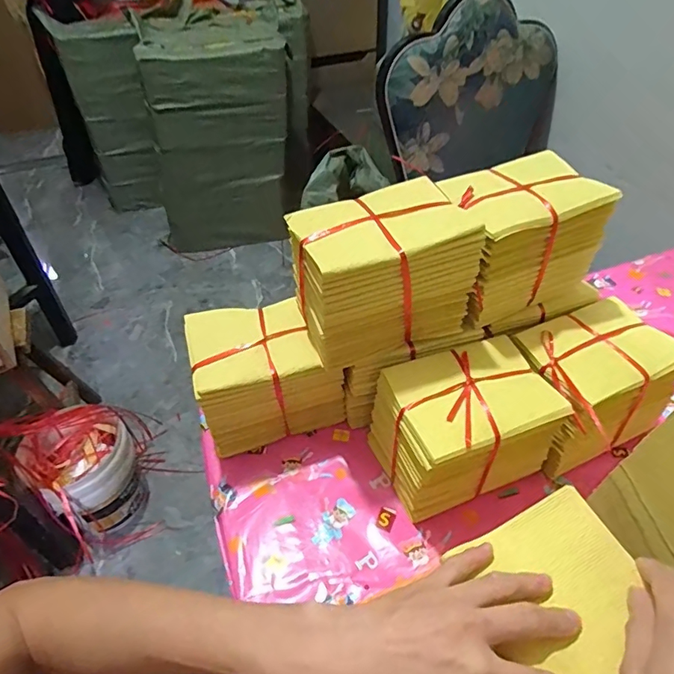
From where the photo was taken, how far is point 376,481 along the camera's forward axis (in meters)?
0.566

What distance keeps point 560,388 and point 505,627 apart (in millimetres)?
294

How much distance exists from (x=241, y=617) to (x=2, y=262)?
2.256m

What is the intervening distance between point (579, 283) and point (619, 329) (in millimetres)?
70

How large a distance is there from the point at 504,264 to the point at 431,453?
206mm

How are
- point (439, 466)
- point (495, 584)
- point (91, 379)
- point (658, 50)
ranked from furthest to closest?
point (91, 379) > point (658, 50) > point (439, 466) > point (495, 584)

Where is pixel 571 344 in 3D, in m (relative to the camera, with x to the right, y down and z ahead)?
(0.261, 0.008, 0.537)

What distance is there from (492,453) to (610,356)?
0.173 meters

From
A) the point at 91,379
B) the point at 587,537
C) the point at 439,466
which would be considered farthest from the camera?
the point at 91,379

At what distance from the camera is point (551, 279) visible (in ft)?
1.809

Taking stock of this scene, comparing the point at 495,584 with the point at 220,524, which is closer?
the point at 495,584

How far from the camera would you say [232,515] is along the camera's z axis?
544mm

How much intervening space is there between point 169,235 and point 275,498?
1.872 meters

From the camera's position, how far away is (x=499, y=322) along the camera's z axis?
1.845 ft

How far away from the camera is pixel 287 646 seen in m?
0.270

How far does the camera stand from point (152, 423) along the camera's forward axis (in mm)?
1485

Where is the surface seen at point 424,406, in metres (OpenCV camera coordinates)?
(0.087, 0.070, 0.483)

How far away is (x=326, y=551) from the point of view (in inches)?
20.21

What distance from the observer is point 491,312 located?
0.546m

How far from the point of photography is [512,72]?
1.073 m

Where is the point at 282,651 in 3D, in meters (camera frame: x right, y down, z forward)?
(-0.031, 0.175, 0.269)

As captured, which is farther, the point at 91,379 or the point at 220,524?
the point at 91,379

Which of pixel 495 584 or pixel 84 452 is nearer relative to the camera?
pixel 495 584
